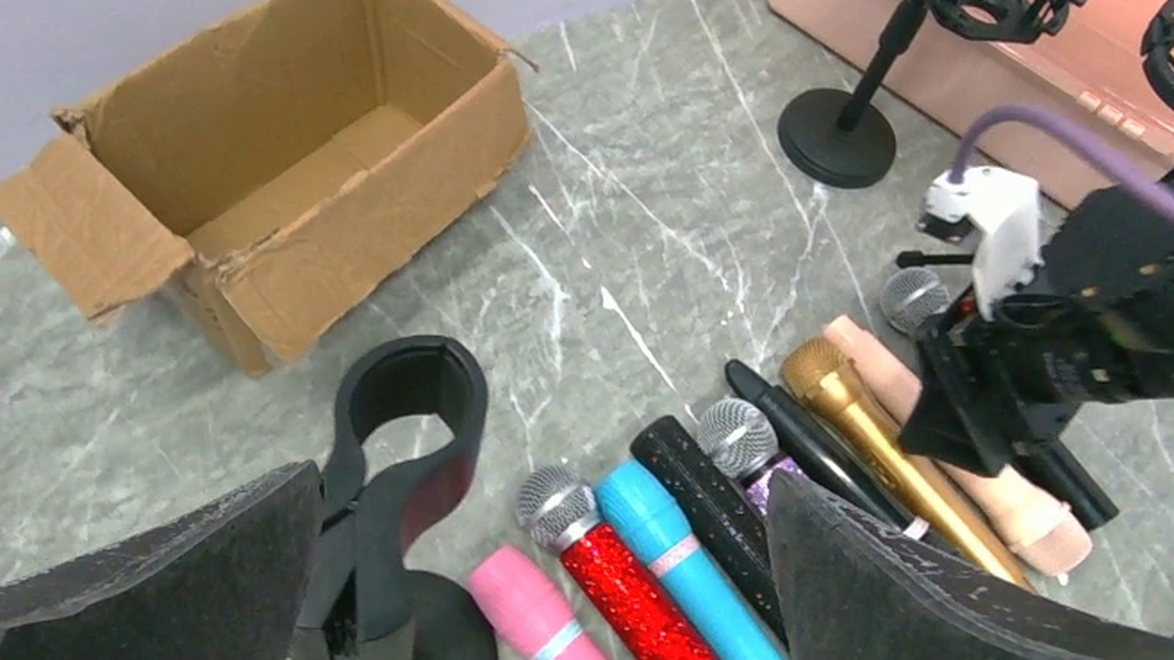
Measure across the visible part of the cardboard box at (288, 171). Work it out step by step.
Real span ≈ 19.3 cm
Edges: (178, 45), (382, 280)
Span in the image = √((382 - 178)² + (280 - 45)²) = 311 px
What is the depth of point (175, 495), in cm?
48.7
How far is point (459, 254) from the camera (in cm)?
59.7
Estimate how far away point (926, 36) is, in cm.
68.5
